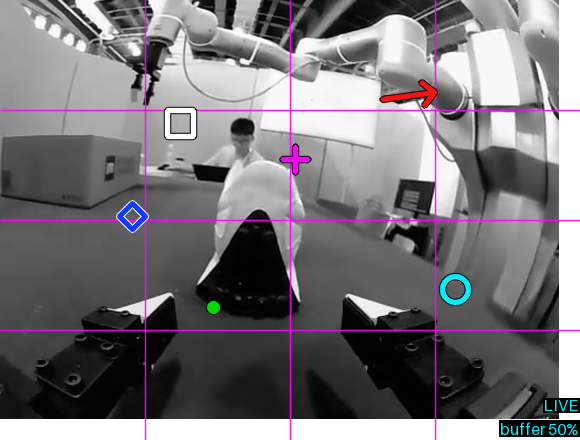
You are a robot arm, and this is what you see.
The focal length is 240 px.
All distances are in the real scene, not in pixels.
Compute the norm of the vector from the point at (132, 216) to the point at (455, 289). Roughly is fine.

Approx. 549 mm

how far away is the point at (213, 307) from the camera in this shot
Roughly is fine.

Approx. 180 mm

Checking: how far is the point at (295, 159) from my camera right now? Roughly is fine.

Approx. 2215 mm

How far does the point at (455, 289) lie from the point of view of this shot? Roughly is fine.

Approx. 271 mm

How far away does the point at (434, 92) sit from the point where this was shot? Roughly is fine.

Approx. 443 mm

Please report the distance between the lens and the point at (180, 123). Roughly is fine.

Approx. 2199 mm

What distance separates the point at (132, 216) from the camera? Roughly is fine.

Approx. 354 mm

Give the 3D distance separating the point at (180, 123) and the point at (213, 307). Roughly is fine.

Approx. 2454 mm

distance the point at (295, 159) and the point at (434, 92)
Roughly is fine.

Approx. 1799 mm

